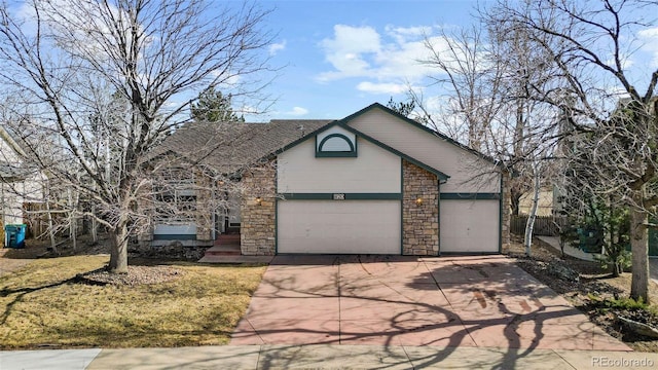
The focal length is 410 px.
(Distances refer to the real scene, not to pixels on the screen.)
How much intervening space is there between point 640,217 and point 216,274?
10.4 metres

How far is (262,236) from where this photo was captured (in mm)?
14398

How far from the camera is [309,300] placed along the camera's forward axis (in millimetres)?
9500

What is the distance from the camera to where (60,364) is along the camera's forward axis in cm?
602

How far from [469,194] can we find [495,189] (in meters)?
0.91

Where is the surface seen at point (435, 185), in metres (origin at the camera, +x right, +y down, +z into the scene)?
(3.68, 0.02, 14.21)

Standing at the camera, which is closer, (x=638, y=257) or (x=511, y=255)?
(x=638, y=257)

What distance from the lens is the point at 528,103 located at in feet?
31.9

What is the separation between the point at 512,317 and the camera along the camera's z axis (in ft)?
27.7

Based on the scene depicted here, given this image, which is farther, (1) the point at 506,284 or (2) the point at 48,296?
(1) the point at 506,284

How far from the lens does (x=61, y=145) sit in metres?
9.41

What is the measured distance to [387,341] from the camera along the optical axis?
23.4ft

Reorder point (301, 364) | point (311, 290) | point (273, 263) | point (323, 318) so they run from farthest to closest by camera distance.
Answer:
1. point (273, 263)
2. point (311, 290)
3. point (323, 318)
4. point (301, 364)

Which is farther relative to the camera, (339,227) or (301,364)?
(339,227)

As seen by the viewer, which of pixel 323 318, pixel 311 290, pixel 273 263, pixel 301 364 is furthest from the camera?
pixel 273 263

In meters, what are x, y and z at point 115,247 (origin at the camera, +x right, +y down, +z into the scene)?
(-5.38, 1.57, 10.35)

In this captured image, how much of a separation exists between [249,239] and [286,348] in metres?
7.95

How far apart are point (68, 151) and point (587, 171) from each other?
1166 cm

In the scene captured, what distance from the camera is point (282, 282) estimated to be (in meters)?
11.1

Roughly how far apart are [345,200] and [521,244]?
9.09 meters

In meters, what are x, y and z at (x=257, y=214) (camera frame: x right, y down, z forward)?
(-2.52, 1.03, 14.45)

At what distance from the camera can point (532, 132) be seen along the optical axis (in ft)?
31.7

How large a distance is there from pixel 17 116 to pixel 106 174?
207cm
